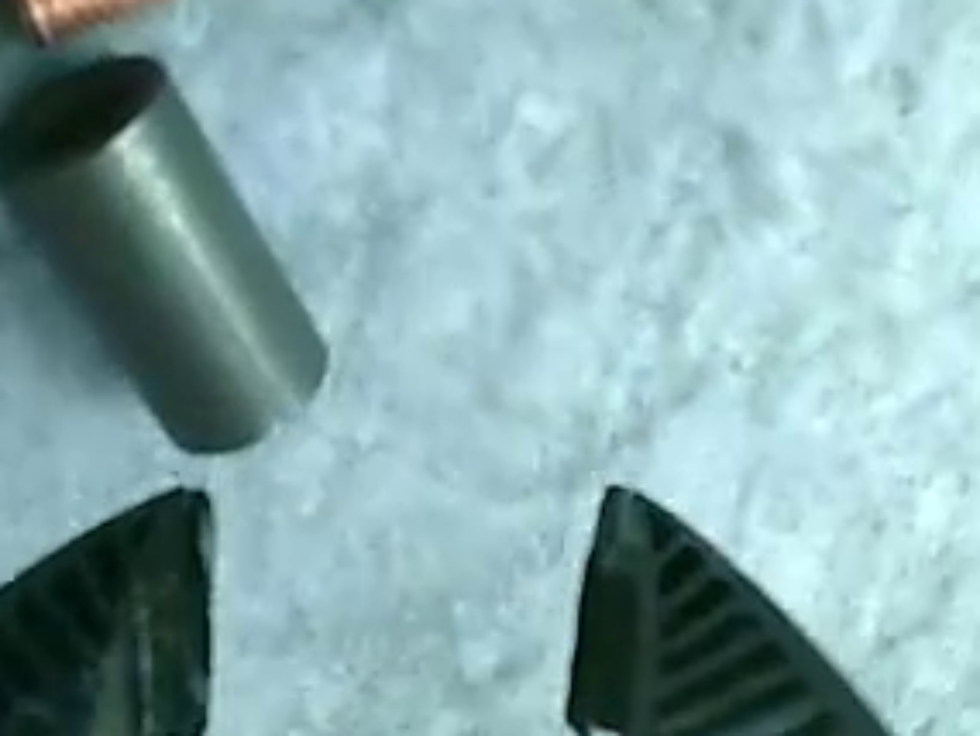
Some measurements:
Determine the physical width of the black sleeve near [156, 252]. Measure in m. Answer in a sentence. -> To grasp the black sleeve near [156, 252], the gripper must open about 0.017 m.
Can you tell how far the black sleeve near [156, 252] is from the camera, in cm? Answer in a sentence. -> The camera sees the black sleeve near [156, 252] at a depth of 13.3 cm.
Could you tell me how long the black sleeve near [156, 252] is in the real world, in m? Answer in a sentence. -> Measured along its longest side, the black sleeve near [156, 252] is about 0.039 m.
